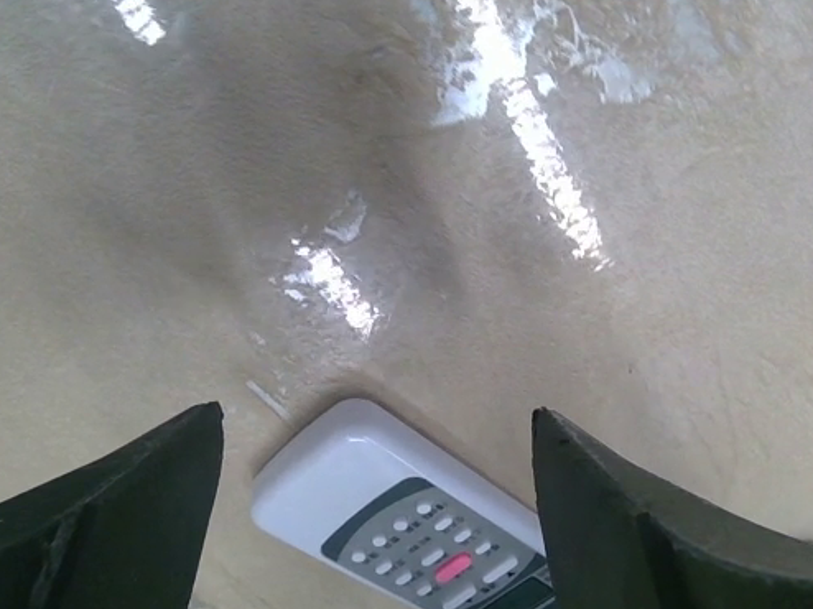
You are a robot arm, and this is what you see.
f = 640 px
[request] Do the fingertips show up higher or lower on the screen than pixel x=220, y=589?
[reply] Higher
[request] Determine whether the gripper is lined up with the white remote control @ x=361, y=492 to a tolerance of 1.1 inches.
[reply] No
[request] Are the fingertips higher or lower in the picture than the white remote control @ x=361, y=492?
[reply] Higher
